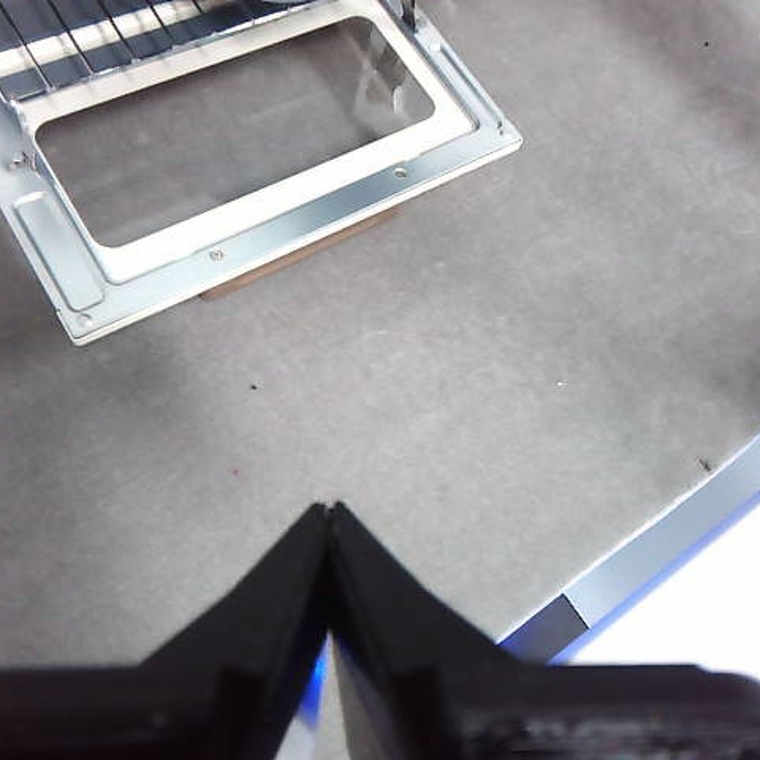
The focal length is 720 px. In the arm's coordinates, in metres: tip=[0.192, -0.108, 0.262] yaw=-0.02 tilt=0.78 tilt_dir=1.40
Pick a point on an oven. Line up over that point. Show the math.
Oven: pixel (205, 159)
Where the gripper would land: (258, 646)
Error right in the picture ≈ -0.043 m
Error up in the picture ≈ 0.285 m
Picture right, in the arm's axes = (cos(yaw), sin(yaw)) = (cos(-0.02), sin(-0.02)) = (1.000, -0.020)
Picture up, in the arm's axes = (-sin(yaw), cos(yaw)) = (0.020, 1.000)
Move = error right × picture right + error up × picture up = -0.043 × (1.000, -0.020) + 0.285 × (0.020, 1.000) = (-0.037, 0.286) m
Goal = tip + move = (0.192, -0.108) + (-0.037, 0.286) = (0.155, 0.178) m
Length of the move = √((-0.037)² + 0.286²) = 0.288 m
Lined up before the move (within 0.02 m)? 0.288 ≥ 0.02, so no
